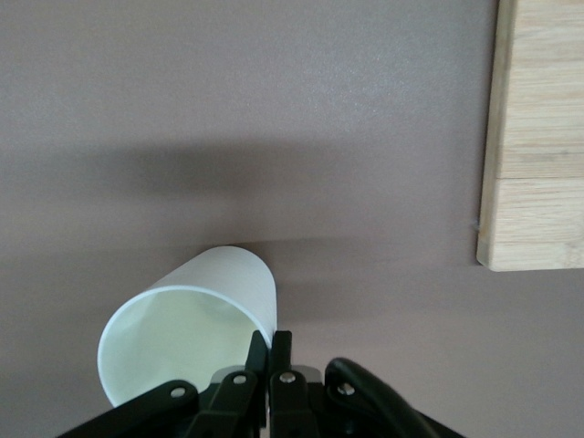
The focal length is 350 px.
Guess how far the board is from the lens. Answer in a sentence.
The board sits about 0.185m away.
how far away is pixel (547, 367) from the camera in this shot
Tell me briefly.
Close to 0.240m.
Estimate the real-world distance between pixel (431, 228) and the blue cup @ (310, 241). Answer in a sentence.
No blue cup in view, so I can't say.
